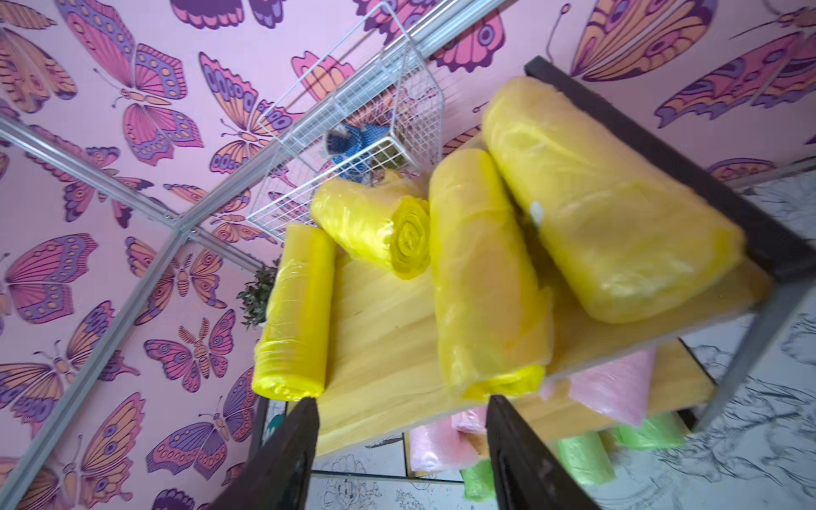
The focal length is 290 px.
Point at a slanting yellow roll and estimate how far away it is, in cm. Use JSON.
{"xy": [638, 243], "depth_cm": 10.2}
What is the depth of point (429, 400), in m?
0.169
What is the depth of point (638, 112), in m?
0.389
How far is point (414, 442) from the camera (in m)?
0.291
